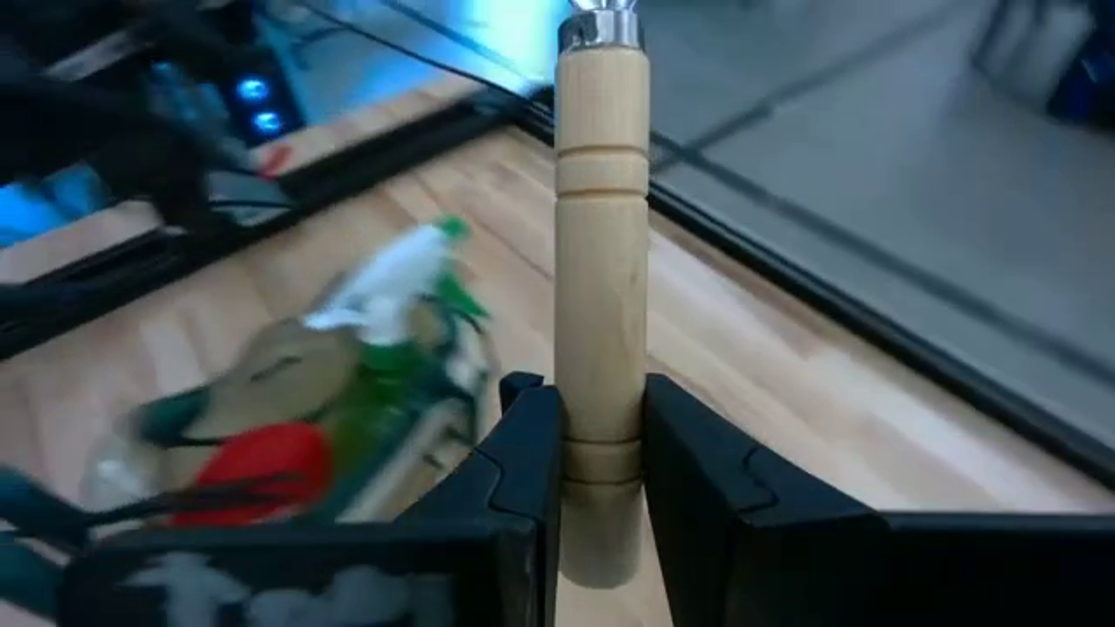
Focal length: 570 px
breadth of the wooden handle at [601, 72]: 0.6 inches
the wooden handle at [601, 72] range from camera: 3.5 inches
